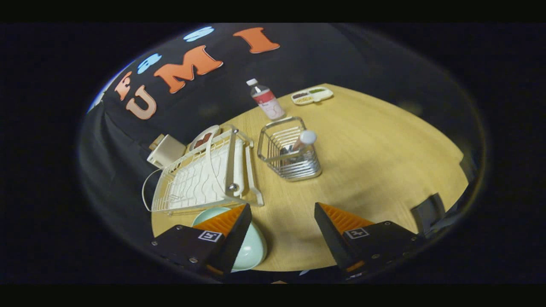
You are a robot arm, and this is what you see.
The wooden table seen at column 384, row 162 and the cream box seen at column 165, row 150: which one is nearer to the camera?

The wooden table

What's the camera depth reading for the pale green plate seen at column 251, row 249? No need to be exact.

Roughly 19 cm

Quick one: depth of the bottle seen at column 265, row 100? No need to be exact.

Roughly 39 cm

Camera-wise, pixel column 356, row 131 or the cream dish rack seen at column 204, row 177, which is closer?

Pixel column 356, row 131

Depth estimate for the small divided tray seen at column 312, row 94, please. No need to be exact.

Roughly 47 cm

What's the depth to pixel column 384, row 137? No need to be exact.

Roughly 23 cm

From where this photo was taken, how far away is pixel column 288, row 144? No need to be exact.

Roughly 32 cm

Please compute the straight-line distance between pixel column 384, row 137 and the bottle seen at column 265, row 100. No need to be exact.

Roughly 34 cm

